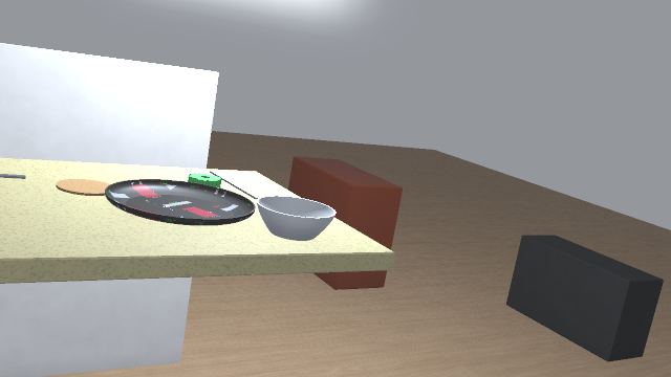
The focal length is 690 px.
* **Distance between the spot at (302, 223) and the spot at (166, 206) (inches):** 9.1 inches
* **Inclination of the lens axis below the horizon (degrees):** 12°
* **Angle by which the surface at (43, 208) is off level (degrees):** 0°
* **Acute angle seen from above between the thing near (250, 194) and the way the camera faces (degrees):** 36°
